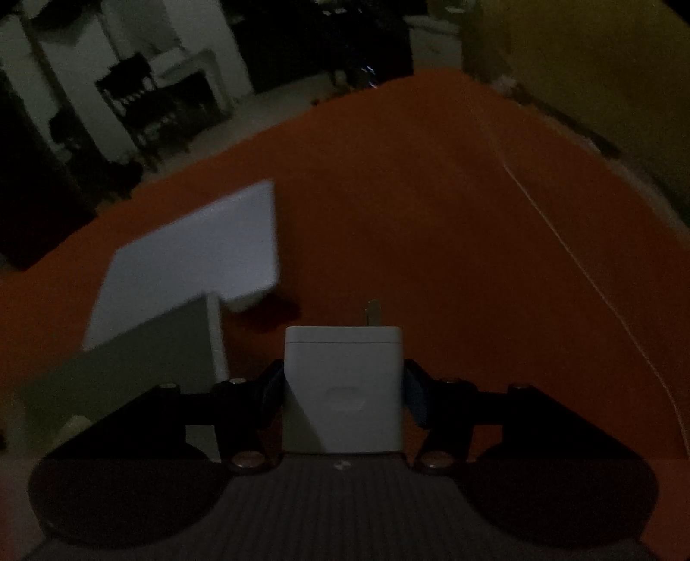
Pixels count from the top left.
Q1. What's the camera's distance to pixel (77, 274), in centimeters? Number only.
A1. 59.8

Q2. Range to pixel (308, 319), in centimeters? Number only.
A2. 35.9

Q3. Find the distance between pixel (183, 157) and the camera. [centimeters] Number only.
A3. 223.4

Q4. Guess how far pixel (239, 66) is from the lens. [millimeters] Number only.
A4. 2636

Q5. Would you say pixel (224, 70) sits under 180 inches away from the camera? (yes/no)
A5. Yes

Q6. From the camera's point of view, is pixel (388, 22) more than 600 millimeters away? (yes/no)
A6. Yes

